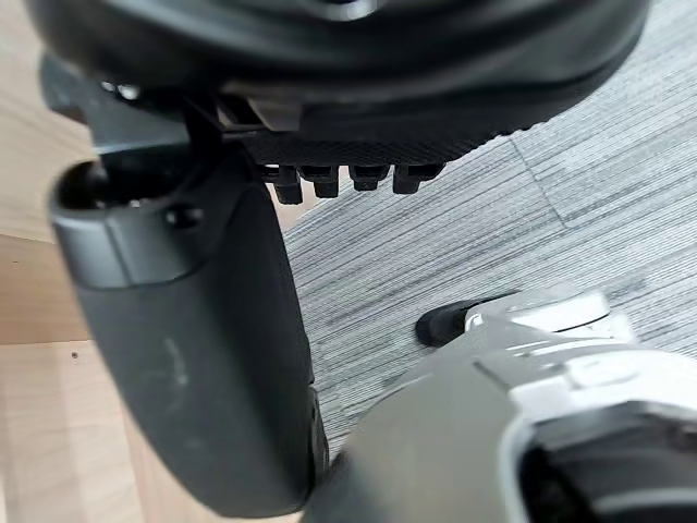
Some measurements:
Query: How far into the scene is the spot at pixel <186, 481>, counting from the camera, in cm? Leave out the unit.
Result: 7.1
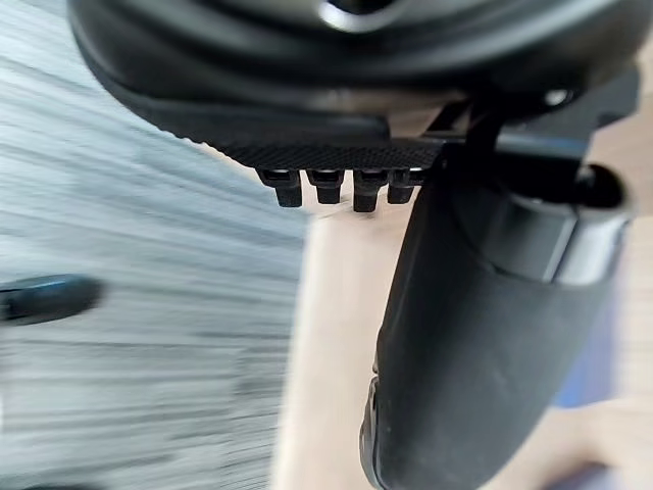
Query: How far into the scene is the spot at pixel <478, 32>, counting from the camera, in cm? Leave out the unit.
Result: 4.0
